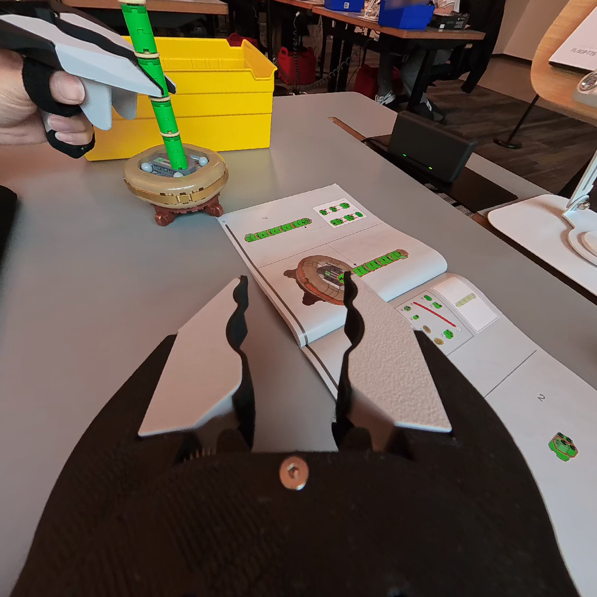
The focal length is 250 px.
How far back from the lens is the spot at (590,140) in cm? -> 263.6
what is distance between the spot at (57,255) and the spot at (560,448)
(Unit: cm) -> 43.6
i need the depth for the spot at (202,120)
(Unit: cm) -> 35.7
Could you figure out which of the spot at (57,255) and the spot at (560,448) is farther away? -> spot at (57,255)
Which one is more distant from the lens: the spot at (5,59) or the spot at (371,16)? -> spot at (371,16)
